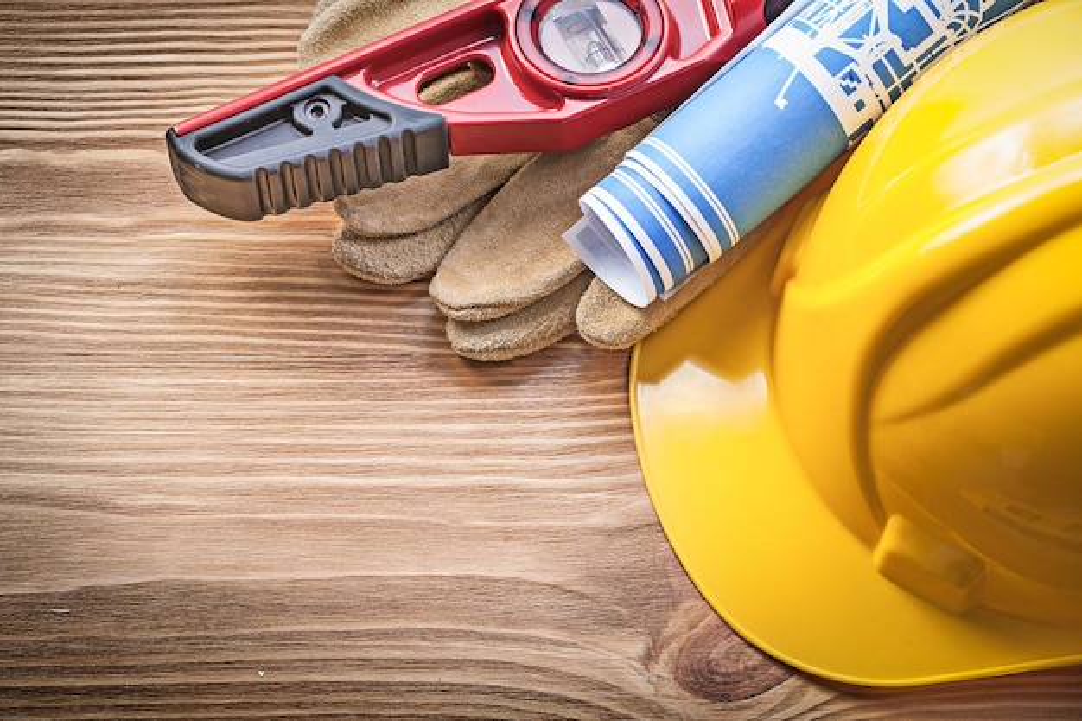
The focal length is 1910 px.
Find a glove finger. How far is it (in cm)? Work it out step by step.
Position in the image: (526, 232)
Endpoints: (450, 317), (645, 120)
Span in the image = sqrt((645 - 450)^2 + (317 - 120)^2) = 277 px
Real span ≈ 9.1 cm
Distance = focal length * real span / span in the image = 1910 * 9.1 / 277 = 62.7 cm
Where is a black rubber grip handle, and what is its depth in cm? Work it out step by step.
Position in the image: (305, 149)
Endpoints: (173, 170), (446, 128)
Span in the image = sqrt((446 - 173)^2 + (170 - 128)^2) = 276 px
Real span ≈ 8.6 cm
Distance = focal length * real span / span in the image = 1910 * 8.6 / 276 = 59.5 cm
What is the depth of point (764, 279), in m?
0.628
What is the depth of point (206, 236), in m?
0.650
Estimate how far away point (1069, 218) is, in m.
0.514
